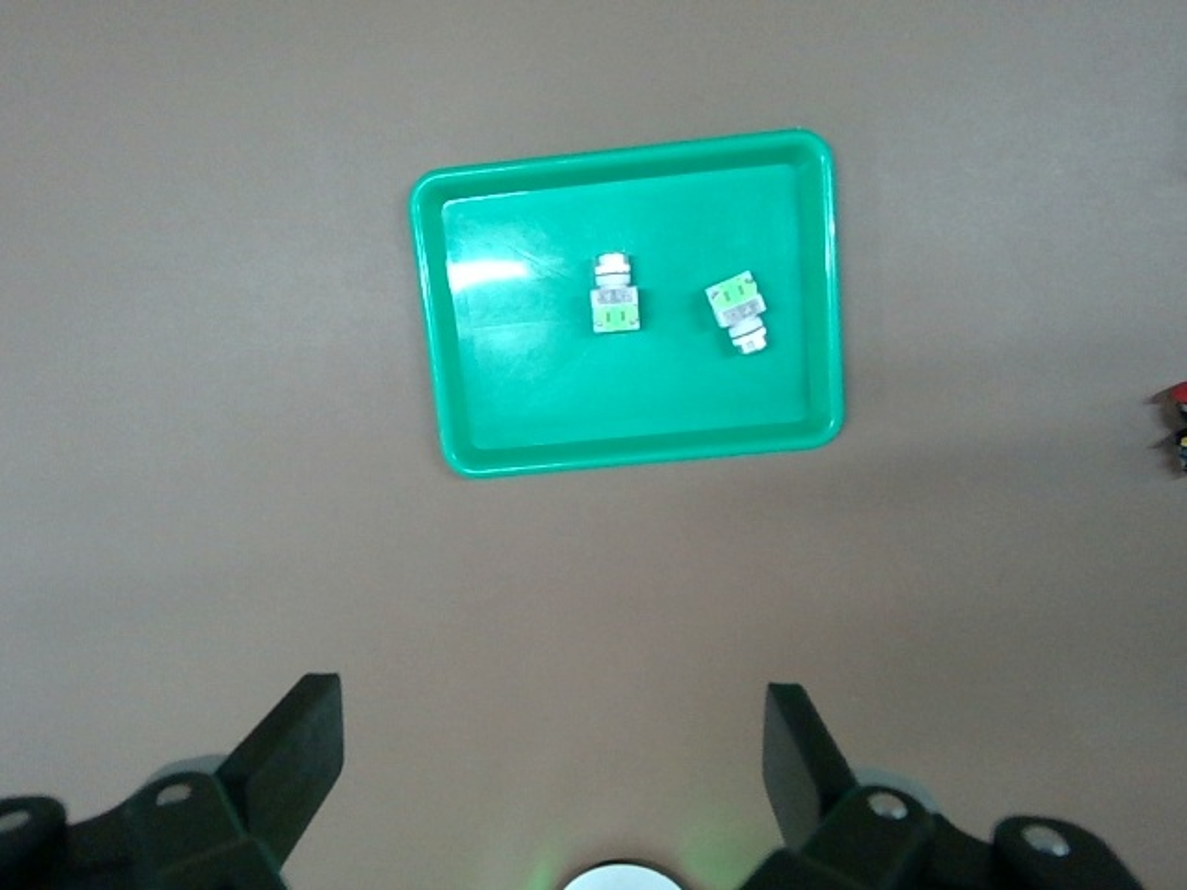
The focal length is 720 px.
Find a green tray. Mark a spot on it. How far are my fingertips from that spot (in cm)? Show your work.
Where the fingertips would meet: pixel (554, 724), depth ≈ 16.4 cm
Green tray: pixel (542, 394), depth ≈ 62.3 cm
Forward = object depth - fingertip depth = 62.3 - 16.4 = 45.9 cm
Right of the fingertips ≈ -3.9 cm
Down from the fingertips ≈ -11.3 cm
Straight-line distance = sqrt(forward^2 + right^2 + down^2) = sqrt(45.9^2 + (-3.9)^2 + (-11.3)^2) = 47.4 cm
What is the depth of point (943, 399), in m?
0.61
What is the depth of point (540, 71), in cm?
57.5
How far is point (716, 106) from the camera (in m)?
0.58
